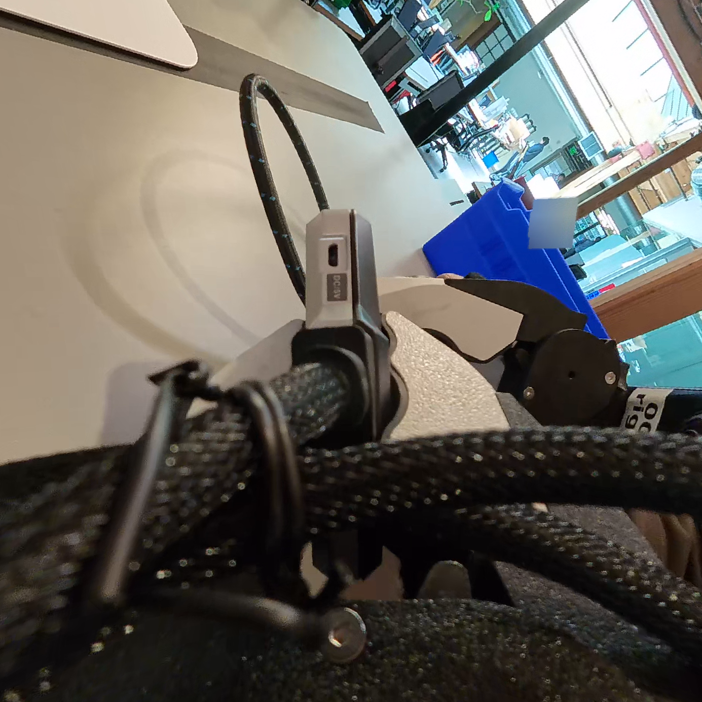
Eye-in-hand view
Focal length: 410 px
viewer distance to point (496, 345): 0.187 m.
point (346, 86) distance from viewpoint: 0.509 m.
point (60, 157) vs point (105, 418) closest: Point (105, 418).
